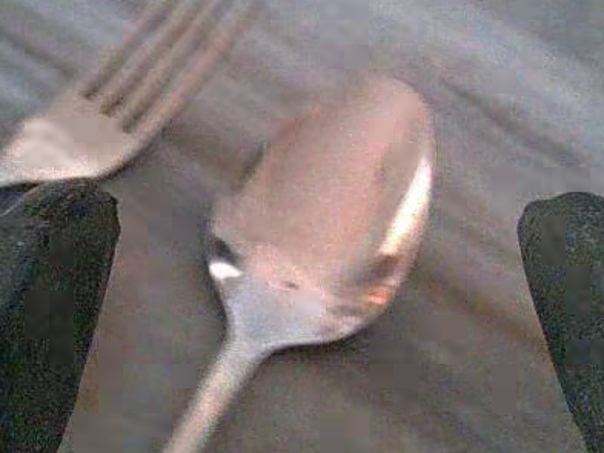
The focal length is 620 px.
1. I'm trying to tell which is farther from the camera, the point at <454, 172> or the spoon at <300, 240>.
That would be the point at <454, 172>.
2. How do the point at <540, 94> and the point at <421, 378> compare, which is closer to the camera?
The point at <421, 378>.
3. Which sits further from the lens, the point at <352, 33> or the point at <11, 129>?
The point at <352, 33> sits farther back.
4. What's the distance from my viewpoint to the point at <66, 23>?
I'd say 158 millimeters.
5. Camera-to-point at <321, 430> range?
115 millimeters, roughly.
